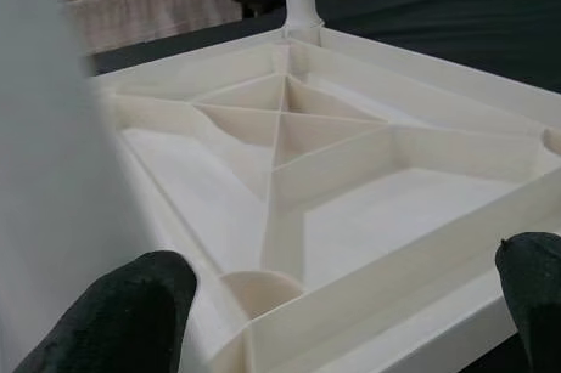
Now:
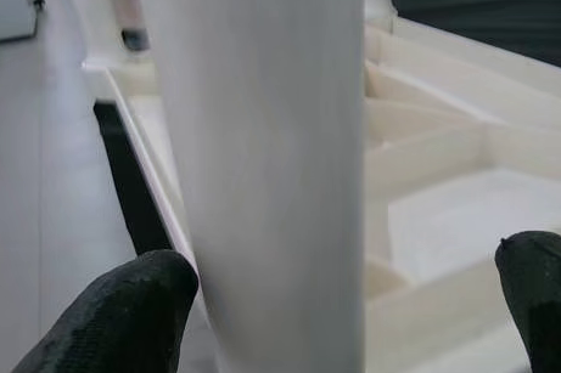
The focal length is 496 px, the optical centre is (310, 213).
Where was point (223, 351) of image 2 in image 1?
out of view
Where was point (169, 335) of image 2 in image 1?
on the gripper
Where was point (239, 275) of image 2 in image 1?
hidden
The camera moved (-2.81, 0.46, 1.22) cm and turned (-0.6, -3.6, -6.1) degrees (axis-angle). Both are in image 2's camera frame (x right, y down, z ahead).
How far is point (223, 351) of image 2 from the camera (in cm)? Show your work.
Match in image 1: out of view, so can't triangulate
Depth by eye ≈ 10.2 cm
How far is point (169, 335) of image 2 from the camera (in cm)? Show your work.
Match in image 1: it moves with the camera, so can't triangulate
Depth by eye ≈ 8.0 cm
